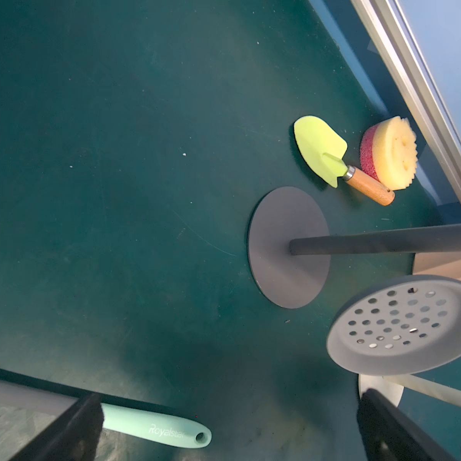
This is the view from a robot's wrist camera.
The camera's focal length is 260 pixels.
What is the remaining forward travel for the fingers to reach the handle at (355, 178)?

Around 29.6 cm forward.

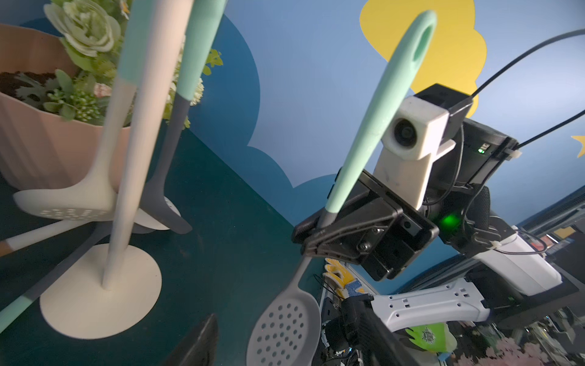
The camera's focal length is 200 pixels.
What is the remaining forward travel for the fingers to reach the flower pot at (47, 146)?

Around 19.3 cm forward.

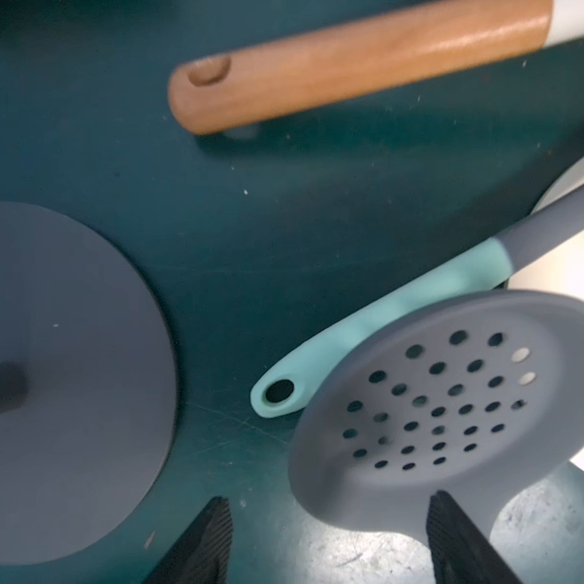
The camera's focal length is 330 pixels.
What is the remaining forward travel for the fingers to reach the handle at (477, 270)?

Around 4.7 cm forward.

